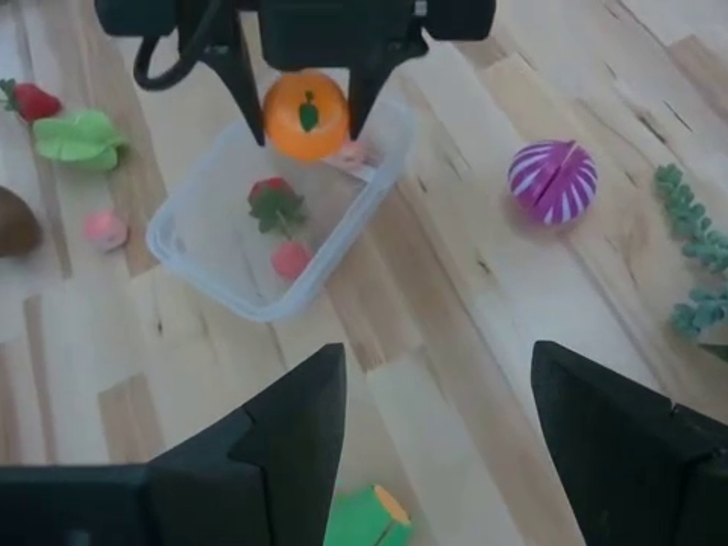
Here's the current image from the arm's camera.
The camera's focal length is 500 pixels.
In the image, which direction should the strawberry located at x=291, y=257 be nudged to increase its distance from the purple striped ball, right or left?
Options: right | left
left
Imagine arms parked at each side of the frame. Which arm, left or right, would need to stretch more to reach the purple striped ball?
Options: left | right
left
